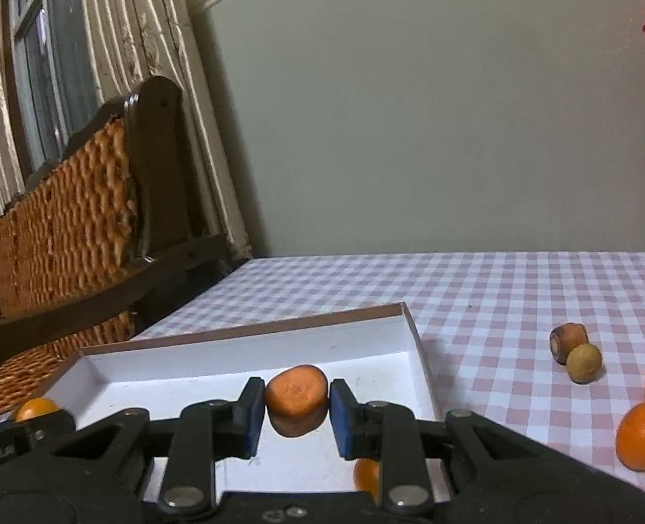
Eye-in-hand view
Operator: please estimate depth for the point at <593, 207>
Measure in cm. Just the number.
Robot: 42.1
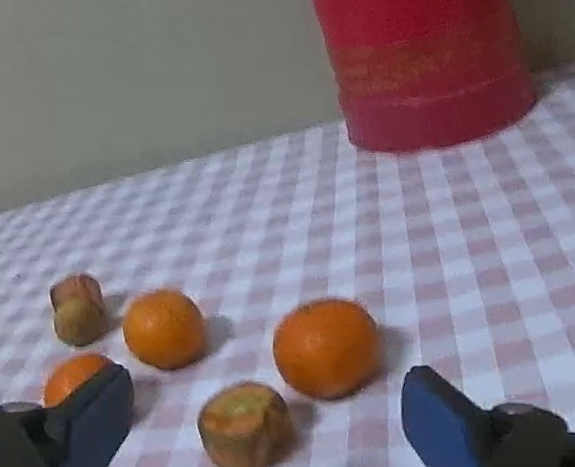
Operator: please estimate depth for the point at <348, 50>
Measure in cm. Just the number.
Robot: 45.2
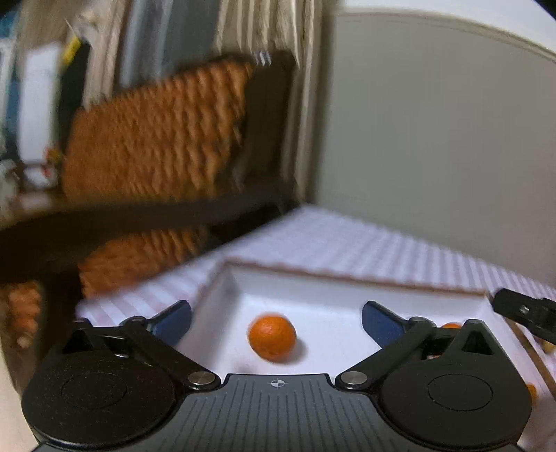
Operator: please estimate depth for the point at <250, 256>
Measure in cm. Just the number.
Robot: 36.7
